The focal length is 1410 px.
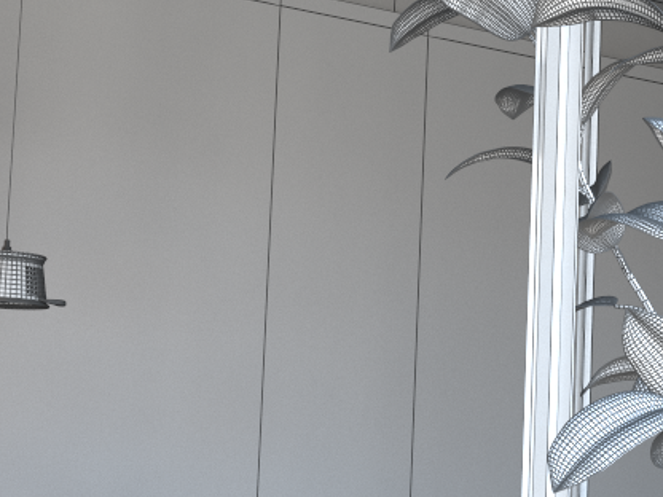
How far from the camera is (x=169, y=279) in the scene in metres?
7.89

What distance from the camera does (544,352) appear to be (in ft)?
4.97

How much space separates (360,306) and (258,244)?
0.73 metres

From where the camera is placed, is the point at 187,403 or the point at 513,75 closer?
the point at 187,403

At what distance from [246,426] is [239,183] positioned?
1.38 m

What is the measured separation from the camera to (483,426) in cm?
869

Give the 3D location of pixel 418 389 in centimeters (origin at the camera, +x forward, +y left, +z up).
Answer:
(851, -53, -85)

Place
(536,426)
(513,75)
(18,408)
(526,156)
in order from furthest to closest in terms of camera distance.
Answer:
(513,75)
(18,408)
(526,156)
(536,426)

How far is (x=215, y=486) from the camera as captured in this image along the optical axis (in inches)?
310

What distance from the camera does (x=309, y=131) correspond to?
8362 millimetres

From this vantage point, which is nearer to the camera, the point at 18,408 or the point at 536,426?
the point at 536,426

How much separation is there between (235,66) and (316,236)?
1.08m

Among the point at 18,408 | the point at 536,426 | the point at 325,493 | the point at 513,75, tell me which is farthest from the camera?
the point at 513,75

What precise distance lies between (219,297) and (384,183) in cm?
128

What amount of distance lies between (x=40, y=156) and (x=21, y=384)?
1206 mm

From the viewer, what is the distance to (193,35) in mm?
8097

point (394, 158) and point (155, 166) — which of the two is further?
point (394, 158)

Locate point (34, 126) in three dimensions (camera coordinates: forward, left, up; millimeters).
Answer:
(7645, 1559, 636)

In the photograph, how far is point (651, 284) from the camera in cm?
938

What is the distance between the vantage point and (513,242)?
8.92m

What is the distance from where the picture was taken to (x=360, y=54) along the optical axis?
28.1ft

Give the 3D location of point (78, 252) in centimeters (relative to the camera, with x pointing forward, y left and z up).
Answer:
(768, 134, -3)

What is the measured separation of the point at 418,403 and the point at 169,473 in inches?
63.5
